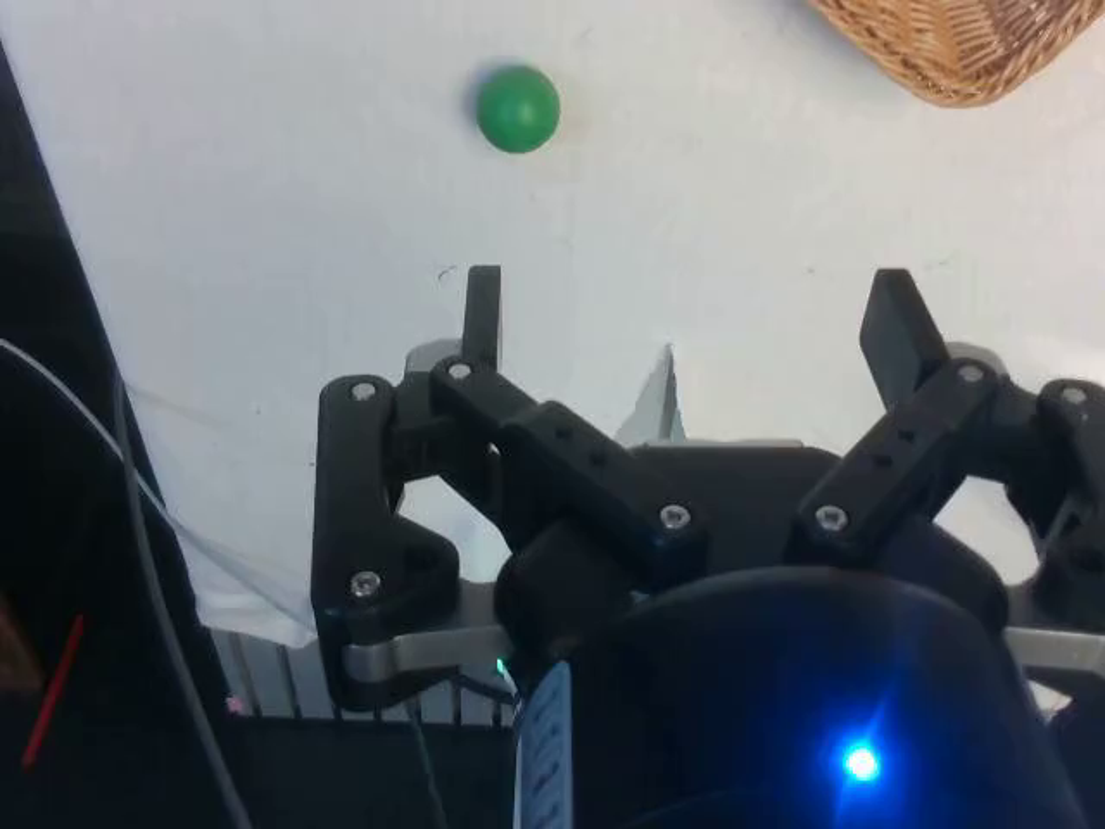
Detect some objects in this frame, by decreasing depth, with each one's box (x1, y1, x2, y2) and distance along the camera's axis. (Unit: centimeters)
- green ball: [477, 66, 559, 154], 52.7 cm
- brown wicker basket: [811, 0, 1105, 107], 49.2 cm

